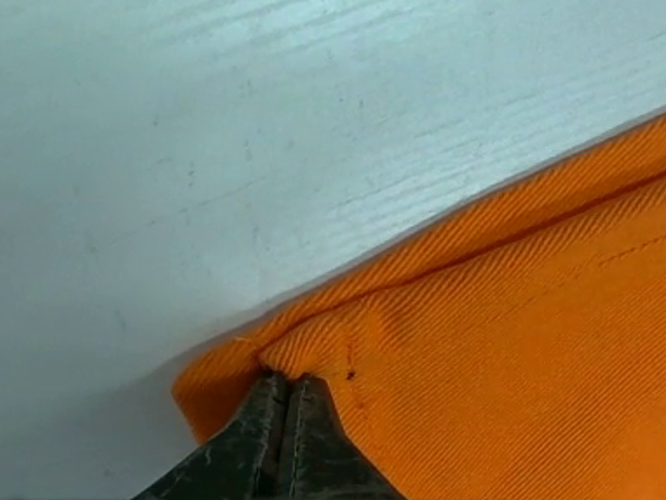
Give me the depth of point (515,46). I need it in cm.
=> 15.2 cm
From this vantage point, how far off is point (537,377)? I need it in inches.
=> 6.7 in
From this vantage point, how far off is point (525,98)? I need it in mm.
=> 156 mm
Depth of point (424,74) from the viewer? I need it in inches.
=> 5.8 in
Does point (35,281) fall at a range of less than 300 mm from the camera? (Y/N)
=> Y
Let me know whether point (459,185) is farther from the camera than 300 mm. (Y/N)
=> N
